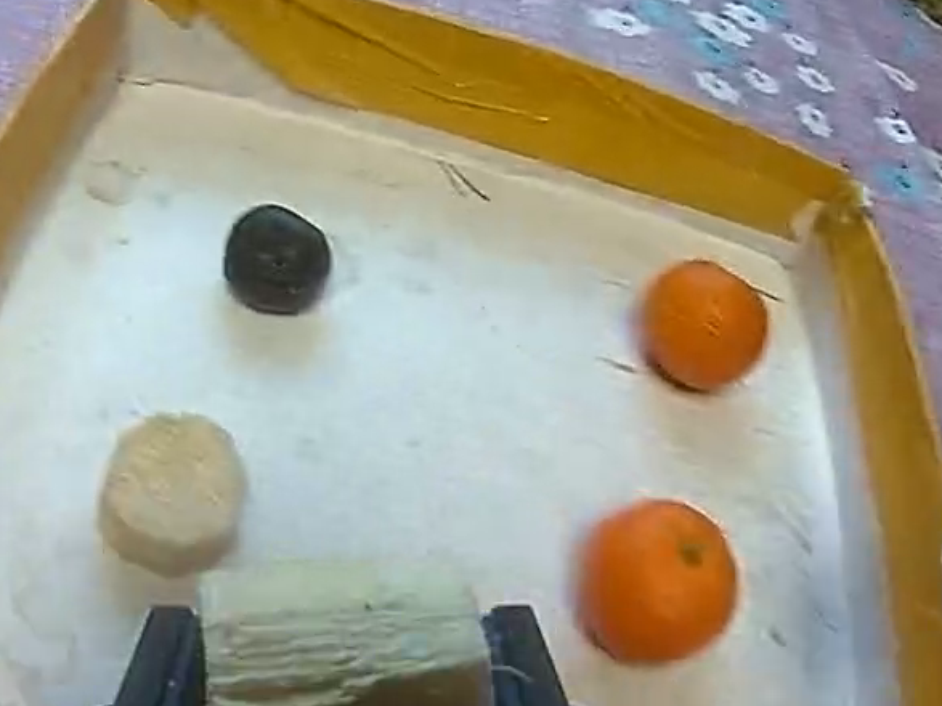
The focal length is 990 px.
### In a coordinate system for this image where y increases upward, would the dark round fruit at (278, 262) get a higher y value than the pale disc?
Yes

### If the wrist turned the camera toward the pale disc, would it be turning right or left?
Left

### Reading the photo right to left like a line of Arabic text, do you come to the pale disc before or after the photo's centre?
After

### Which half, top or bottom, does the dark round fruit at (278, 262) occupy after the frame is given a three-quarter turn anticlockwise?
Top

